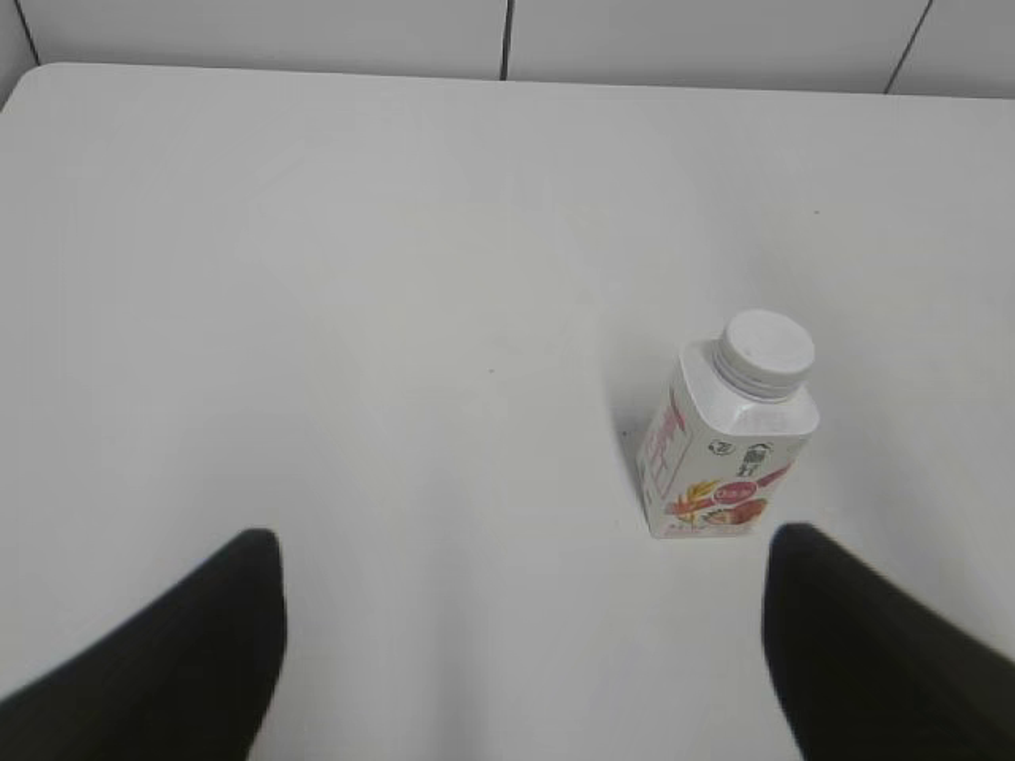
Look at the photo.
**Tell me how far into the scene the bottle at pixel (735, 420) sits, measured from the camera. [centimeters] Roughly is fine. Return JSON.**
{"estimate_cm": 34}

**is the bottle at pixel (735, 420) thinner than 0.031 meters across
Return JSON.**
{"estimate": false}

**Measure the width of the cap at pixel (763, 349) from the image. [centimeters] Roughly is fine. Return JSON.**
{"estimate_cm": 4}

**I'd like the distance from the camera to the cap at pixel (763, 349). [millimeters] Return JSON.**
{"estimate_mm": 337}

